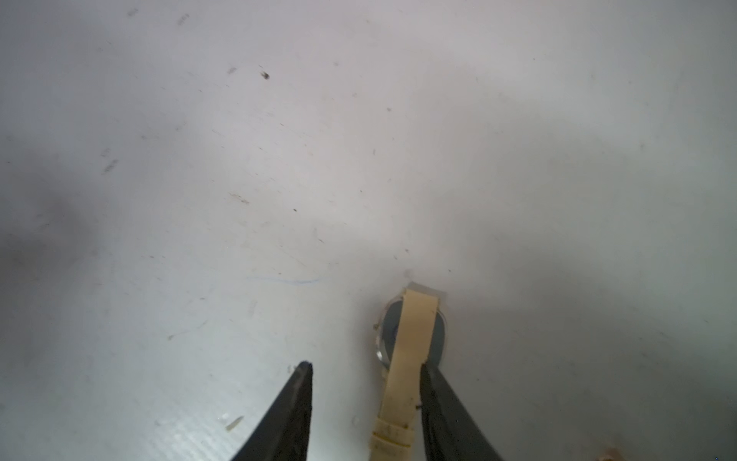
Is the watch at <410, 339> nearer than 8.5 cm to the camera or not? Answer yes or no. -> No.
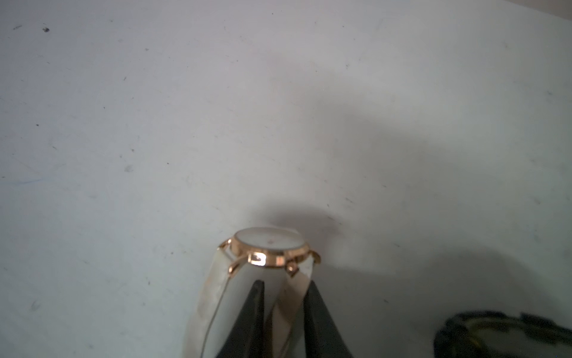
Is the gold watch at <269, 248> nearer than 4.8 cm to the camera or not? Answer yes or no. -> No.
